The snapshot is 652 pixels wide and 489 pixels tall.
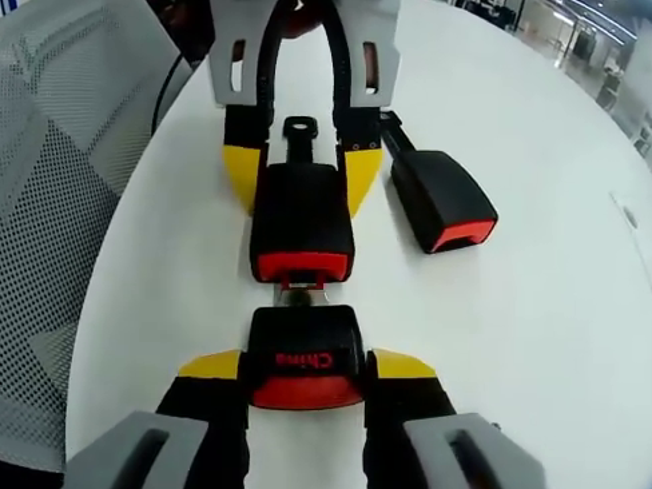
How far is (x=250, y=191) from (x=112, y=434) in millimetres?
135

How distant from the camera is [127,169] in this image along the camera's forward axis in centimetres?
20.7

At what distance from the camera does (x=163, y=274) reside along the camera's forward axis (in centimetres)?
14.6

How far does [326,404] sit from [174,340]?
0.276 ft

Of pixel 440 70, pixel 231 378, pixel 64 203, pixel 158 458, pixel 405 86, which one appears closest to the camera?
pixel 158 458

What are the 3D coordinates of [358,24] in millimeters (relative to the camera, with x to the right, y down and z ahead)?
(19, -102, 103)

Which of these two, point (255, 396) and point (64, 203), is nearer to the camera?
point (255, 396)

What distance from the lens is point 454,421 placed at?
59 millimetres

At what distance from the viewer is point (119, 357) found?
11.4cm

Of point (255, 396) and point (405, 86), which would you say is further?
point (405, 86)

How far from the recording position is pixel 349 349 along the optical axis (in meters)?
0.11

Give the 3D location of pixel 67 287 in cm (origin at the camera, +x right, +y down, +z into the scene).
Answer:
(-18.0, 3.4, 13.6)

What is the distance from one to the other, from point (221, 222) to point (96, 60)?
213mm

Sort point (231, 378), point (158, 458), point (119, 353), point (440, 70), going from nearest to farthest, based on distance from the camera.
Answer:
1. point (158, 458)
2. point (231, 378)
3. point (119, 353)
4. point (440, 70)

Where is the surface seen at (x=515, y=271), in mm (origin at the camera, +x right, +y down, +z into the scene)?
(140, 21, 175)

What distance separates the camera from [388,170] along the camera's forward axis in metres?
0.21

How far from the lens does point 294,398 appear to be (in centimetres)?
9.9

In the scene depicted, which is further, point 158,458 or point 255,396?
point 255,396

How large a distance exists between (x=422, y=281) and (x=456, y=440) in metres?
0.11

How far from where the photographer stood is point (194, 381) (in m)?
0.08

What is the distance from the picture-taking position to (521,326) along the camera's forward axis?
0.496 ft

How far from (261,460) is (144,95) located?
0.33 metres

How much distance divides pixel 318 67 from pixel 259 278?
0.31 m
